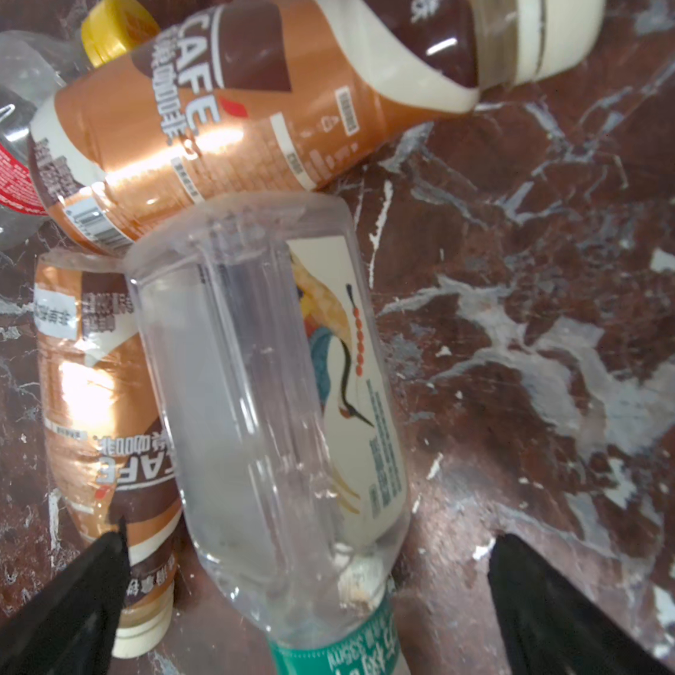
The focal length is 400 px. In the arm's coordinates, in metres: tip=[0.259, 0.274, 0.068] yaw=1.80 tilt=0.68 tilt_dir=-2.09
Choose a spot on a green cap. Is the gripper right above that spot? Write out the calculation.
Green cap: pixel (340, 651)
Spot straight below the gripper: (299, 552)
Offset right in the picture ≈ 0.003 m
Offset up in the picture ≈ -0.032 m
Picture right, in the arm's axes = (cos(yaw), sin(yaw)) = (cos(1.80), sin(1.80)) = (-0.227, 0.974)
Picture up, in the arm's axes = (-sin(yaw), cos(yaw)) = (-0.974, -0.227)
Move = offset right × picture right + offset up × picture up = 0.003 × (-0.227, 0.974) + (-0.032) × (-0.974, -0.227) = (0.030, 0.010) m
Goal = tip + move = (0.259, 0.274) + (0.030, 0.010) = (0.289, 0.284) m
Length of the move = √(0.030² + 0.010²) = 0.032 m
Lined up (within 0.02 m)? 0.032 ≥ 0.02, so no
